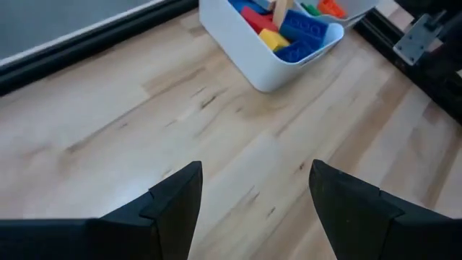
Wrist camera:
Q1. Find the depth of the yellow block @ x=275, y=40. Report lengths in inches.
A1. about 11.9 inches

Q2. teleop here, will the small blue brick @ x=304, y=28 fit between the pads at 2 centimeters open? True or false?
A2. false

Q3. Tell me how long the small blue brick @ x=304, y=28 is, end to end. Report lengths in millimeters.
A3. about 63 millimeters

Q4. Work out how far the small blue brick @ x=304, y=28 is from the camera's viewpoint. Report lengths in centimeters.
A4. about 33.5 centimeters

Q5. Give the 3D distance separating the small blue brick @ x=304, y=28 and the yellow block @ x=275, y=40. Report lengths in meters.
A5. about 0.065 meters

